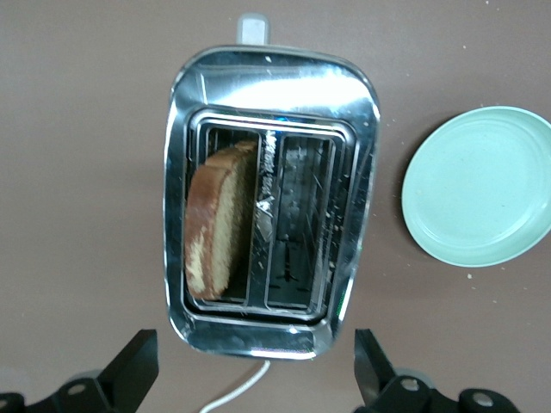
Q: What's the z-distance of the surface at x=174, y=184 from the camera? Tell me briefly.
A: Depth: 23.9 centimeters.
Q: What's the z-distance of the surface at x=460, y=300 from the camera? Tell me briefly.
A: Depth: 46.9 centimeters.
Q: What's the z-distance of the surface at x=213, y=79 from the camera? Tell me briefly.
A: Depth: 22.0 centimeters.
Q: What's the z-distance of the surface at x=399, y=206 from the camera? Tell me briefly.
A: Depth: 43.3 centimeters.
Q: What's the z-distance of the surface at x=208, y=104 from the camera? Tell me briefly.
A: Depth: 22.3 centimeters.
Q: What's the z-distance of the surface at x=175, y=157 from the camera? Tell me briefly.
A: Depth: 23.4 centimeters.
